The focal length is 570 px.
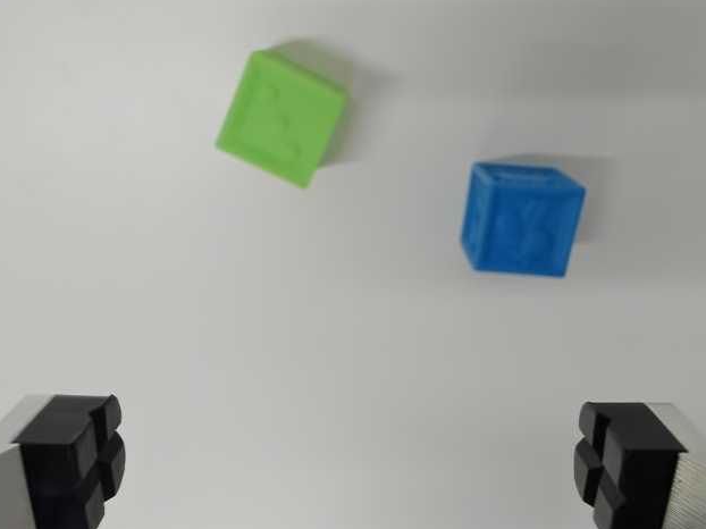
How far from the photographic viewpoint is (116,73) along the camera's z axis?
352 millimetres

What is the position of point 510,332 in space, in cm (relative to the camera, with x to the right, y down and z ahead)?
(11.2, 4.8, 41.0)

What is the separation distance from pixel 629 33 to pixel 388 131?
15.2cm

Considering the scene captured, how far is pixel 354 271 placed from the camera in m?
0.396

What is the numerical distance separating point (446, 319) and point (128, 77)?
25.9 cm

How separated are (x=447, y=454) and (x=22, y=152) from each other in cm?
36.6

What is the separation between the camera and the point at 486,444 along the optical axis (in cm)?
44.4

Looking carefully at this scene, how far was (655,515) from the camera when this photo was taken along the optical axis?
0.299ft

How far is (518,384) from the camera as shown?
425 millimetres

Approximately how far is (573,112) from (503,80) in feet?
0.162

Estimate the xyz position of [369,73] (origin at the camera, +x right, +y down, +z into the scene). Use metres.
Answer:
(0.010, -0.116, 0.350)

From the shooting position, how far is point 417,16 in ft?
1.110

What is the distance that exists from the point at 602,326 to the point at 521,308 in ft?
0.196

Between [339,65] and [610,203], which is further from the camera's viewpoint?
[610,203]

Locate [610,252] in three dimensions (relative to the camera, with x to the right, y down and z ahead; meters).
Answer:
(0.174, -0.008, 0.388)

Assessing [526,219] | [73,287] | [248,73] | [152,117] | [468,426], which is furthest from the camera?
[468,426]

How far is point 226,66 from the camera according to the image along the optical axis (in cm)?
34.9

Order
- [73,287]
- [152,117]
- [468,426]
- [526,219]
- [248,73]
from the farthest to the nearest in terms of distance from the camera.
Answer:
[468,426] → [73,287] → [152,117] → [526,219] → [248,73]

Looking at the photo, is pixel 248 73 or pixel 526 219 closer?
pixel 248 73

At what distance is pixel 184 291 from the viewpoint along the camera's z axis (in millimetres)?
402

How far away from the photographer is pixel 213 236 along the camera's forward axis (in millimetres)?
388

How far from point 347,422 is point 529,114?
25.6 centimetres

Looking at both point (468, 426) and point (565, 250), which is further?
point (468, 426)
